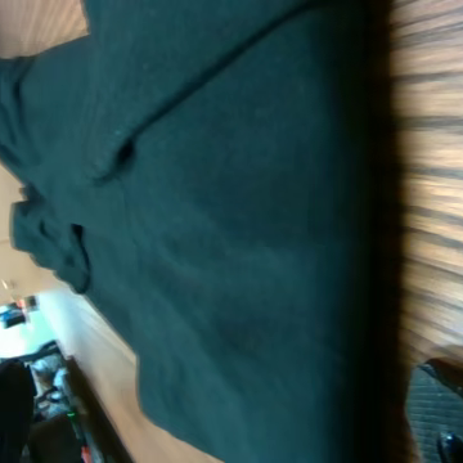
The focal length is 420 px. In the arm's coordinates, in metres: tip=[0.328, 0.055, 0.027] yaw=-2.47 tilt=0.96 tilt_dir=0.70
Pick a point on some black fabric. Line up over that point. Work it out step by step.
Black fabric: at (197, 94)
Where the gripper would land: (288, 347)
Gap right in the image ≈ -0.035 m
Gap up in the image ≈ 0.057 m
Image right, in the arm's axes = (cos(yaw), sin(yaw)) = (cos(-2.47), sin(-2.47)) = (-0.783, -0.622)
Image up, in the arm's axes = (-sin(yaw), cos(yaw)) = (0.622, -0.783)
Move = gap right * image right + gap up * image up = -0.035 * (-0.783, -0.622) + 0.057 * (0.622, -0.783) = (0.063, -0.023) m
New position = tip + move = (0.328, 0.055) + (0.063, -0.023) = (0.391, 0.032) m
Length of the move = sqrt(0.063^2 + (-0.023)^2) = 0.067 m
Lined up already (within 0.02 m)? 0.067 >= 0.02, so no
